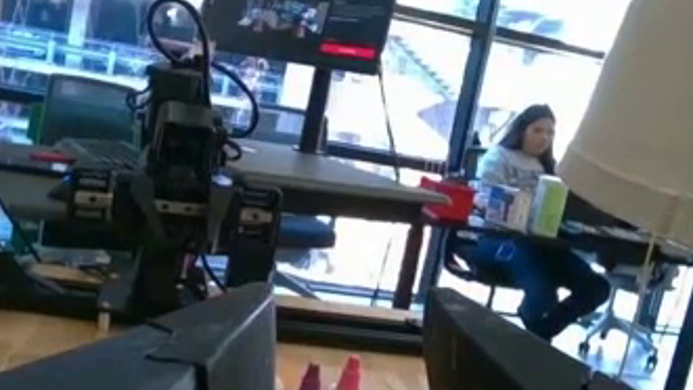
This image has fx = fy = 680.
[request] Could you check which is nearer to the camera, point (476, 361) or point (57, 42)?
[reply] That would be point (476, 361).
[request] distance from camera to point (9, 82)?
[reply] Around 3.21 metres.
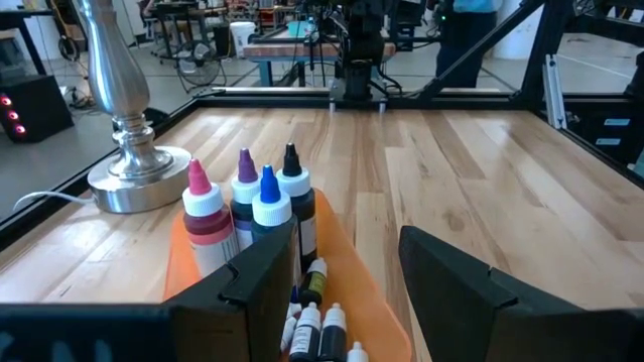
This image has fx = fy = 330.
[request] Could you check which is nearer to the camera, point (285, 43) or point (258, 89)?
[reply] That would be point (258, 89).
[request] distance from camera to point (433, 331)?
[reply] Around 0.08 metres.
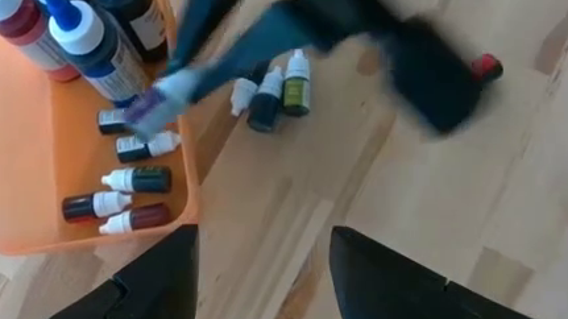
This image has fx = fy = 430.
[request] Could you check which is nearer to the camera, point (20, 252) or point (359, 317)?
[reply] That would be point (359, 317).
[request] distance from camera to point (237, 63)?
[reply] Around 0.20 metres.
